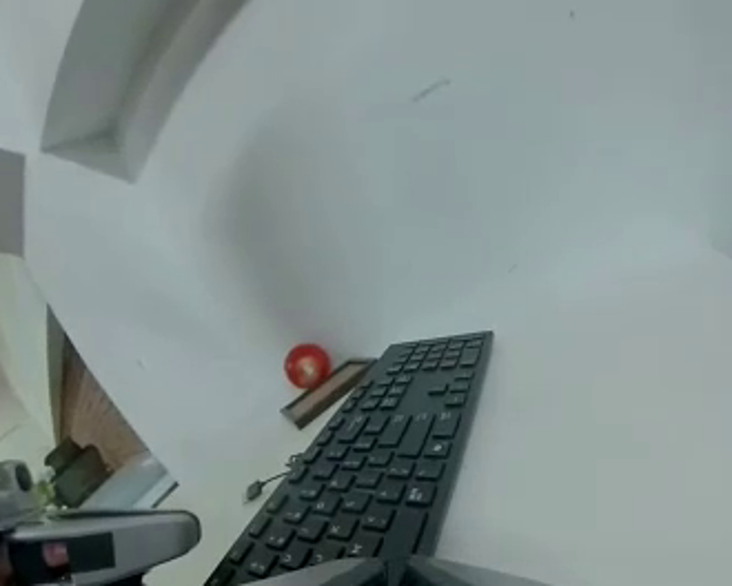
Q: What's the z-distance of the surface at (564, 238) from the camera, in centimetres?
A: Roughly 37.2 cm.
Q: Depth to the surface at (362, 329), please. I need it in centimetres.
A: Approximately 55.6 cm.
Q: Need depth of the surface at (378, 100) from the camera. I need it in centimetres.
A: Its depth is about 42.7 cm.
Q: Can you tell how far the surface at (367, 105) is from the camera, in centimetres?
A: Roughly 43.5 cm.
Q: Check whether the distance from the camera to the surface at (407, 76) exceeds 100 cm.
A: no
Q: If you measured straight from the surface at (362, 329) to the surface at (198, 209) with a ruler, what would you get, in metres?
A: ~0.400 m
